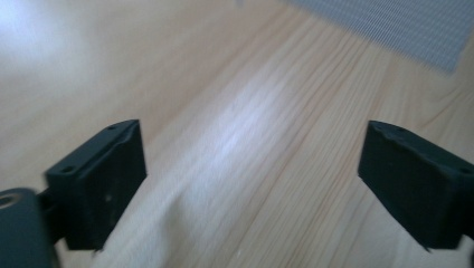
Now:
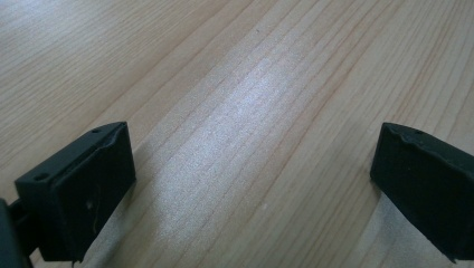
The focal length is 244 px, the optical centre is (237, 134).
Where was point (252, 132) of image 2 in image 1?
[228, 191]
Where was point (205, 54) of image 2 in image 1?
[192, 127]
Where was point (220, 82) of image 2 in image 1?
[204, 150]
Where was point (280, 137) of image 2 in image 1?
[250, 195]
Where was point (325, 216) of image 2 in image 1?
[285, 258]
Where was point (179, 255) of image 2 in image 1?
out of view
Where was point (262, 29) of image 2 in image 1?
[236, 105]
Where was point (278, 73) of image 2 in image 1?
[249, 142]
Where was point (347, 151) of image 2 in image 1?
[302, 204]
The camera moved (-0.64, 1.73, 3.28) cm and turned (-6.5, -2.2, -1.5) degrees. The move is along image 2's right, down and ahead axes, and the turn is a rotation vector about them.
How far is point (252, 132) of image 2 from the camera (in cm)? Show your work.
In image 1: (228, 191)
Lens distortion: small
With the camera's turn undone = (228, 191) rotated by (6.5, 2.2, 1.5) degrees = (236, 162)
Shift in y = 162 - 132 = 30 px
Pixels from centre = 162 - 134 = 28 px
Depth = (focal length * move down - pixels from centre * move ahead) / shift = (244 * 1.73 - 28 * 3.28) / 30 = (422.12 - 91.84) / 30 = 330.28 / 30 = 11.0 cm
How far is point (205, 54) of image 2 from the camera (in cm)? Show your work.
In image 1: (192, 127)
Lens distortion: small
With the camera's turn undone = (192, 127) rotated by (6.5, 2.2, 1.5) degrees = (202, 98)
Shift in y = 98 - 54 = 44 px
Pixels from centre = 98 - 134 = -36 px
Depth = (focal length * move down - pixels from centre * move ahead) / shift = (244 * 1.73 - (-36) * 3.28) / 44 = (422.12 - (-118.08)) / 44 = 540.2 / 44 = 12.3 cm
